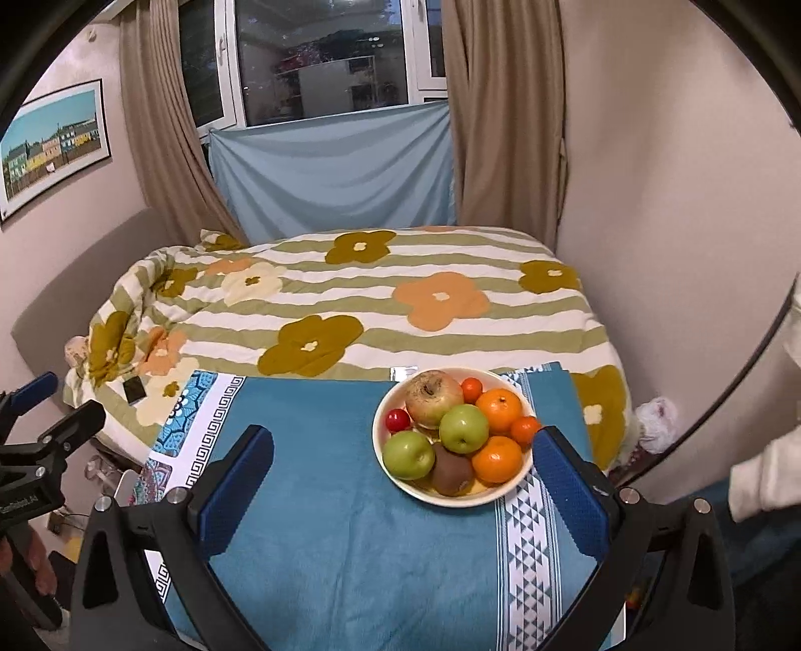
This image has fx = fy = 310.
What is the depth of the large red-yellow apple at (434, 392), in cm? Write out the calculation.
Physical span ~ 6.6 cm
Edges: (411, 416), (451, 377)
Span in the image = sqrt((451 - 411)**2 + (416 - 377)**2) = 56 px
Depth = focal length * physical span / span in the image = 310 * 6.6 / 56 = 36.5 cm
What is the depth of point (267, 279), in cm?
106.6
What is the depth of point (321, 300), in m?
0.955
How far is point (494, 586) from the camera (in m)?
0.231
